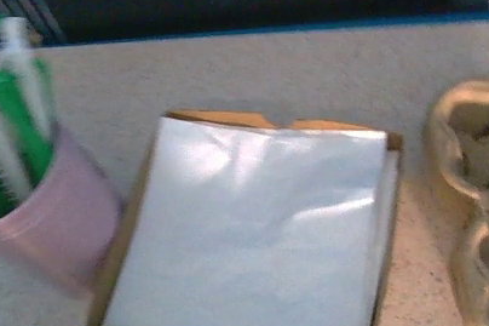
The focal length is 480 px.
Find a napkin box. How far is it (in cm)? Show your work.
Location: (253, 252)
Edges: (129, 202), (387, 273)
Span in pixels = sqrt((387 - 129)^2 + (273 - 202)^2) = 268 px
Physical span ≈ 22.2 cm
Depth = focal length * physical span / span in pixels = 480 * 22.2 / 268 = 39.8 cm
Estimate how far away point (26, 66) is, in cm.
27.1
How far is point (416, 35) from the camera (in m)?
0.49
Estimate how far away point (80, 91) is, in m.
0.56
